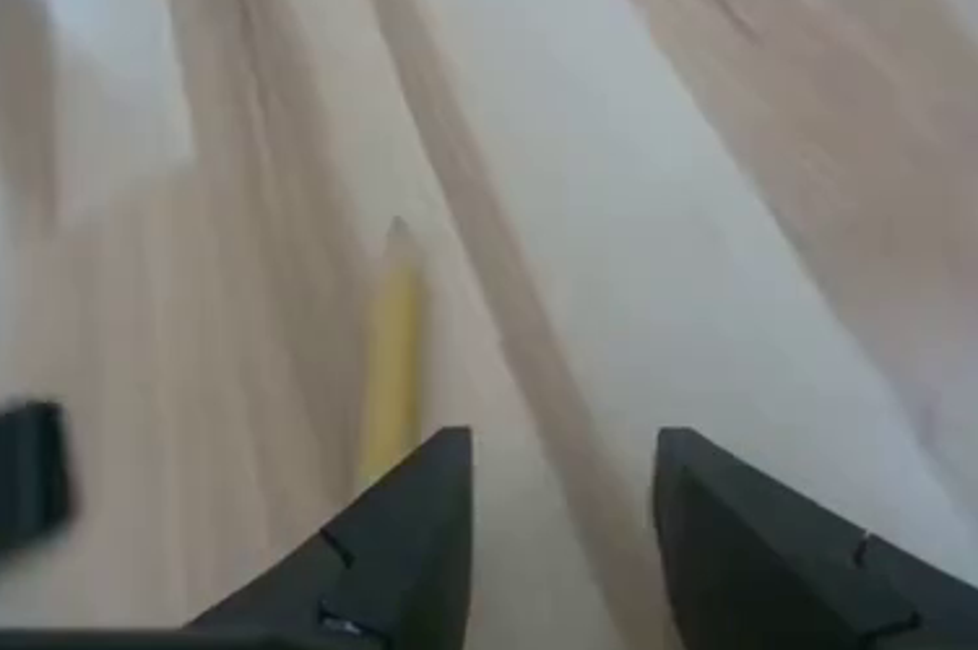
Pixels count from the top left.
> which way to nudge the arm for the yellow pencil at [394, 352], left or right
Should be left.
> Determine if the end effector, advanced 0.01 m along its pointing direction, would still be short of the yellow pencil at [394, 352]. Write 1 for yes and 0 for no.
1
